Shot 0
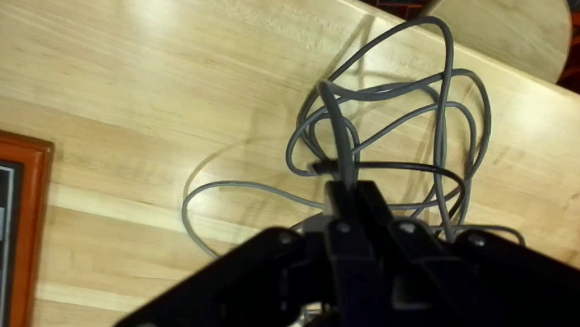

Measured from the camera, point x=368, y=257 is 10.5cm away.
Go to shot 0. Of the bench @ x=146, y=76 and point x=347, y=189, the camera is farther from the bench @ x=146, y=76.
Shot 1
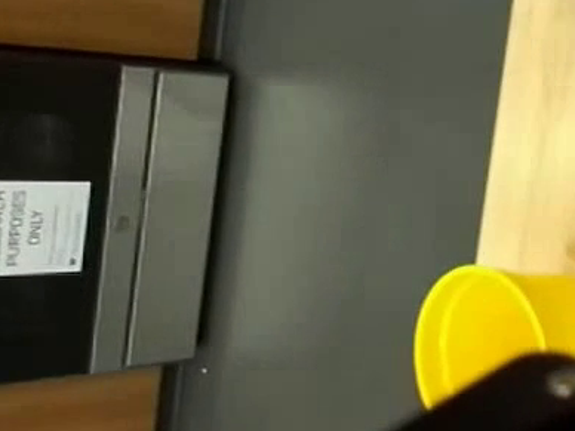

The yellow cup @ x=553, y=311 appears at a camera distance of 46.6cm.
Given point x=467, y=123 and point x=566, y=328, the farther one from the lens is point x=467, y=123.
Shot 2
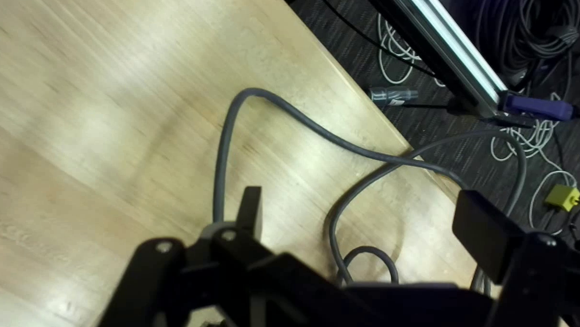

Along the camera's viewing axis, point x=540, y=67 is 48.6cm out.
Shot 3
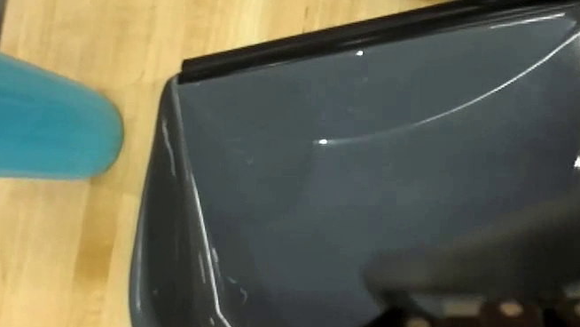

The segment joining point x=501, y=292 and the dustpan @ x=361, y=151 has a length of 20.6cm.
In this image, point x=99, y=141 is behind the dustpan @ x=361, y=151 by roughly 6.2cm.
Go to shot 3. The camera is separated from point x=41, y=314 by 43.5cm.
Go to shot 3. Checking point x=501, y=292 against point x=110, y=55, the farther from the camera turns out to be point x=110, y=55.
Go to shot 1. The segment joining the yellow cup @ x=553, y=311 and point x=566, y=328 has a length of 0.9cm.
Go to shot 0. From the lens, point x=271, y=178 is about 44.0cm away.
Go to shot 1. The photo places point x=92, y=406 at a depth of 284.8cm.
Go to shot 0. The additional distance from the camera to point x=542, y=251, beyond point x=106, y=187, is 15.1cm.
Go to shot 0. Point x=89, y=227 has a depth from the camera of 42.6cm.
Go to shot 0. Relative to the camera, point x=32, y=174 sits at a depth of 37.1cm.
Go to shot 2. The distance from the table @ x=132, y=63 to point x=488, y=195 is 180.0cm.
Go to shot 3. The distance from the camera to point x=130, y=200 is 40.7cm.
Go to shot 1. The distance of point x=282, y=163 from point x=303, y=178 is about 9.2cm.
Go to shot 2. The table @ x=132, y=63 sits 22.8cm from the camera.
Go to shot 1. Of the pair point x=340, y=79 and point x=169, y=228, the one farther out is point x=169, y=228.
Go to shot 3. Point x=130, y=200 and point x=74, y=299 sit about 7.4cm from each other.
